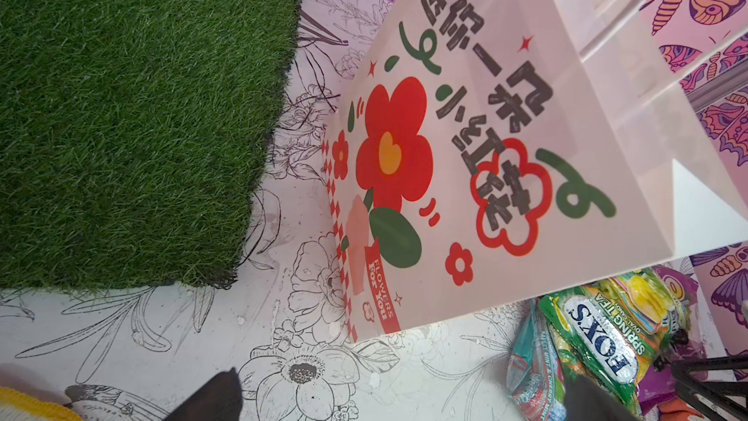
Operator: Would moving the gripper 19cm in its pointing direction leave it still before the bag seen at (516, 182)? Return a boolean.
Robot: False
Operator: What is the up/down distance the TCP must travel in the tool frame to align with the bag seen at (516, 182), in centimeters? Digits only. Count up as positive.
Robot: +2.8
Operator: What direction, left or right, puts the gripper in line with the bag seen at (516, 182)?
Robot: right
